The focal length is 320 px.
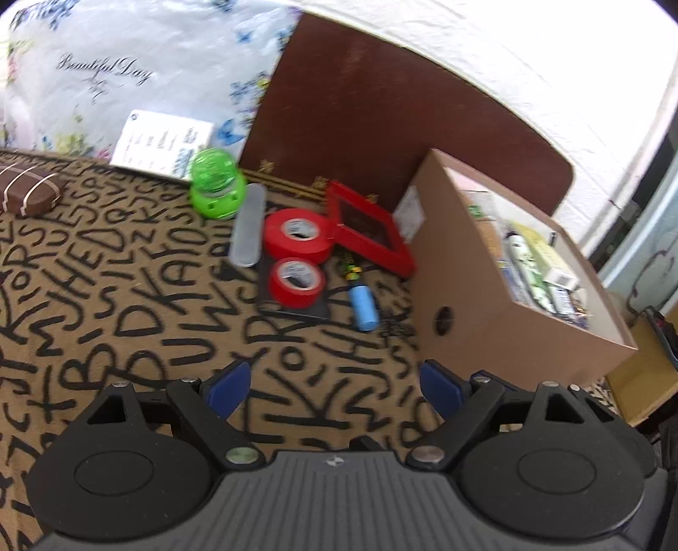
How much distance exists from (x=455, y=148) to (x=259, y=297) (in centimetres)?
31.6

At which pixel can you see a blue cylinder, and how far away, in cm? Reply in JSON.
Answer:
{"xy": [363, 306], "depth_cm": 28.4}

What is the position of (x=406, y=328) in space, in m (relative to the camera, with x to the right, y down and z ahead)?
(0.071, 0.040, 0.300)

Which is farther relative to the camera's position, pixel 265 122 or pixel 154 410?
pixel 265 122

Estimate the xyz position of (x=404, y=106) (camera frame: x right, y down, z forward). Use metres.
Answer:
(0.086, -0.221, 0.332)

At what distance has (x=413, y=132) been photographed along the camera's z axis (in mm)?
356

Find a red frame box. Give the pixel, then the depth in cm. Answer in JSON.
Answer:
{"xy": [367, 224], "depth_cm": 38.8}

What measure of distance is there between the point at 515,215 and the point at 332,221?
30.3 cm

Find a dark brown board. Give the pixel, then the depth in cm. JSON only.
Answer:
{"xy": [381, 110], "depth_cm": 33.6}

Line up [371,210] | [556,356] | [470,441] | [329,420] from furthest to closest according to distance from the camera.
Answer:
1. [371,210]
2. [556,356]
3. [329,420]
4. [470,441]

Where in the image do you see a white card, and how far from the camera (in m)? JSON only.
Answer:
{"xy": [162, 144], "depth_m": 0.299}

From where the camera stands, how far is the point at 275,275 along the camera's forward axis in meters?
0.264

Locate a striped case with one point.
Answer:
[30,190]

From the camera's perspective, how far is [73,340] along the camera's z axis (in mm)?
165

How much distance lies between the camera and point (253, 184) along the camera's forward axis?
0.361 m

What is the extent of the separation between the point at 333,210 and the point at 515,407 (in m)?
0.283

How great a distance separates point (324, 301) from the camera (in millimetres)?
290

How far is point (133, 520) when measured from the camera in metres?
0.035

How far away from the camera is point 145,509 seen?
3.8cm

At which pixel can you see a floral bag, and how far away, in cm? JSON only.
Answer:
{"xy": [140, 72], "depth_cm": 26.5}

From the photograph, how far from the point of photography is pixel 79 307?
0.600ft

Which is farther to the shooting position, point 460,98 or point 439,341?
point 460,98

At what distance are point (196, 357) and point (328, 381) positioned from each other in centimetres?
10.0
